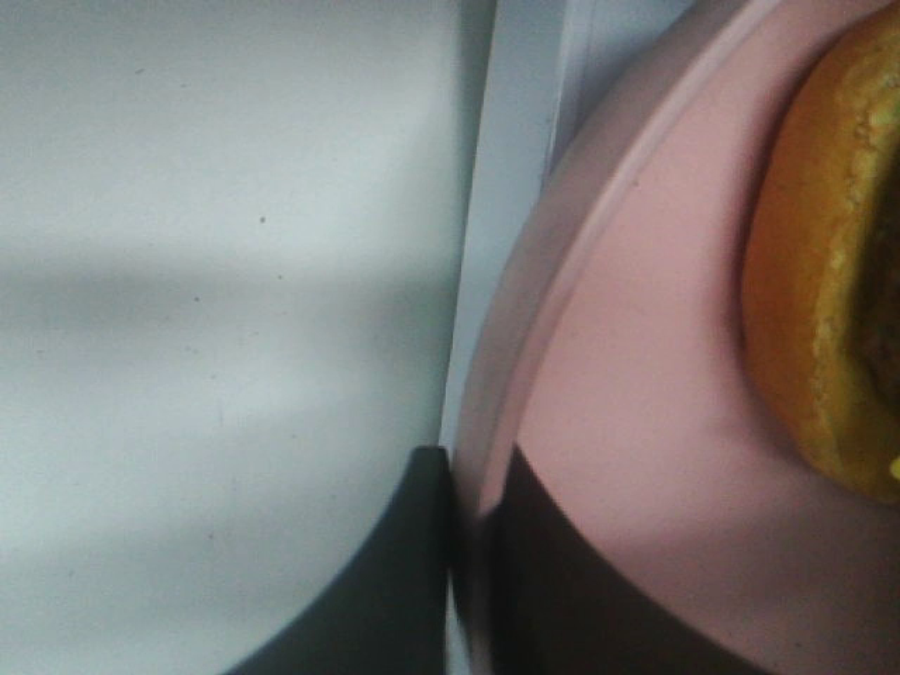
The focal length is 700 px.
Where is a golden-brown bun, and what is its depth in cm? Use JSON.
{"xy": [833, 162], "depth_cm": 11.5}
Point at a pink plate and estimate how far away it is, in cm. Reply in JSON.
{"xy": [608, 371], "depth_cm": 12.4}
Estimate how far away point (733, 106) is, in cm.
11.7
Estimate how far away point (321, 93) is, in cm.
17.9
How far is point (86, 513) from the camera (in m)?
0.166
